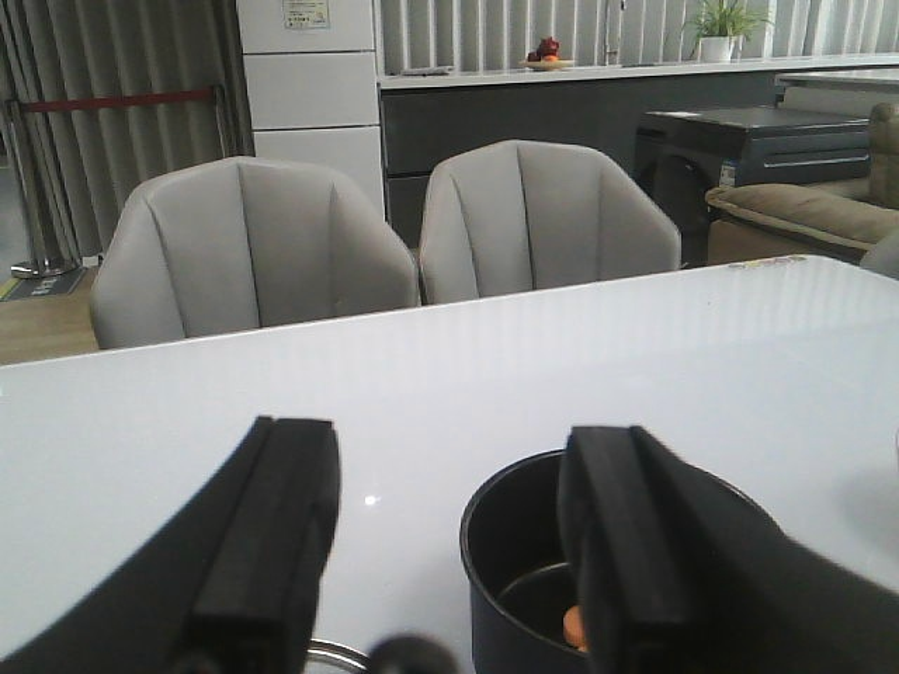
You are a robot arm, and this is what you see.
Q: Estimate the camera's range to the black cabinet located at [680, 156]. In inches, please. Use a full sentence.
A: The scene depth at the black cabinet located at [680, 156] is 87.8 inches.
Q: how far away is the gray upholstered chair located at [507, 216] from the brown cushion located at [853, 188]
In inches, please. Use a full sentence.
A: The actual distance between the brown cushion located at [853, 188] and the gray upholstered chair located at [507, 216] is close to 52.6 inches.
